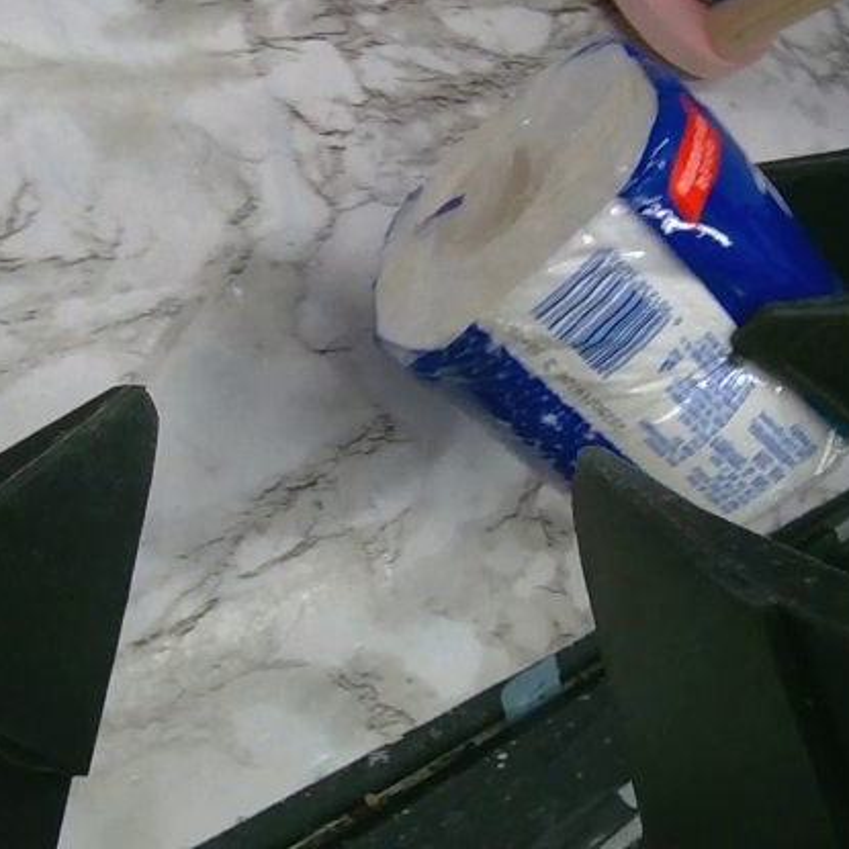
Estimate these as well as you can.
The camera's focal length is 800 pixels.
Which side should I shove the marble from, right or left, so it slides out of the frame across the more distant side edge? left
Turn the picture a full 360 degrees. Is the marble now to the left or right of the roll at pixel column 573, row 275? left
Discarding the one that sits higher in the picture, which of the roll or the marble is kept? the roll
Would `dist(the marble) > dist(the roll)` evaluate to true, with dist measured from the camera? yes
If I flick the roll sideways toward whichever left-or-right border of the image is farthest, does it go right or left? left
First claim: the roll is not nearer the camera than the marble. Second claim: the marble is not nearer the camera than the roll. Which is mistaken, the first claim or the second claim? the first claim
